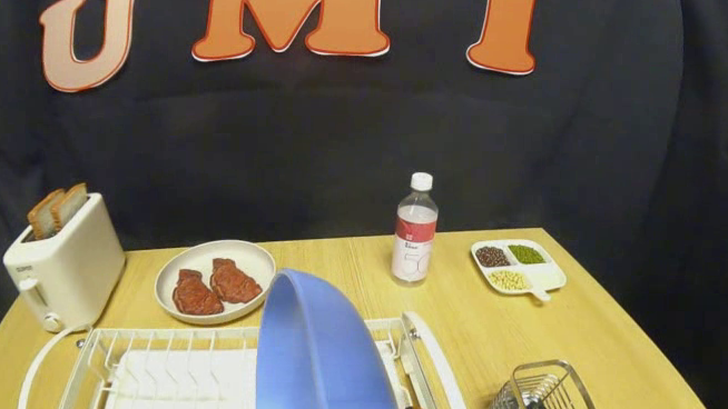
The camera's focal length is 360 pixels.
<question>I'd like to know the distance between the toaster at pixel <66, 266> and the point at <216, 162>. Use a full sentence.</question>
<answer>The estimated distance from the point at <216, 162> to the toaster at pixel <66, 266> is 36.2cm.</answer>
<question>Less than 70cm from the camera: is that where the bottle at pixel <414, 231> is? True or false?</question>
<answer>True.</answer>
<question>what depth is the toaster at pixel <66, 266> at
Use a full sentence.</question>
<answer>The distance between the lens and the toaster at pixel <66, 266> is 36.1cm.</answer>
<question>Compute the depth of the point at <326, 143> in camera coordinates. Use a full sentence.</question>
<answer>The distance from the camera to the point at <326, 143> is 67.1cm.</answer>
<question>Of the point at <216, 162> and the point at <613, 382>, which lies nearer to the camera? Use a full sentence.</question>
<answer>Of the point at <216, 162> and the point at <613, 382>, nearest the camera position is the point at <613, 382>.</answer>
